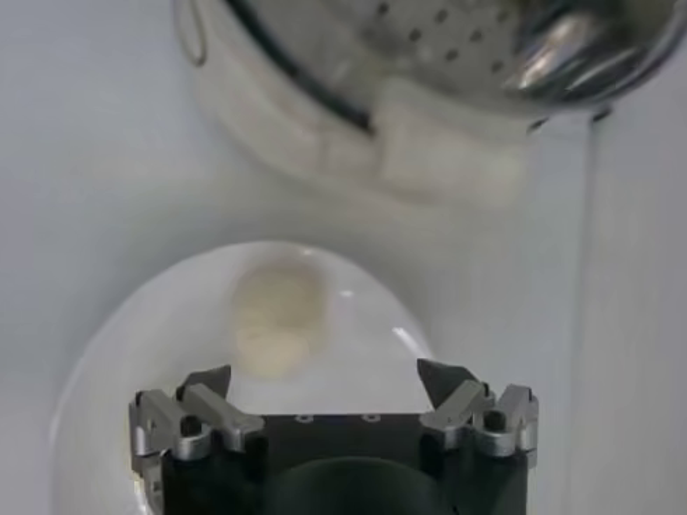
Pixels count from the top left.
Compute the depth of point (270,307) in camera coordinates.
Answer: 383 mm
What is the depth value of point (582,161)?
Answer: 549 mm
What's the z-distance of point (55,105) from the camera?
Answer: 332 mm
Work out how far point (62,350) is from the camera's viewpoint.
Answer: 320 mm
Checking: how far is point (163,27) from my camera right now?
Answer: 370 mm
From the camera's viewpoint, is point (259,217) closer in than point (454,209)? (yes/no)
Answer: Yes
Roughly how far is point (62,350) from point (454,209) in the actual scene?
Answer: 372 mm
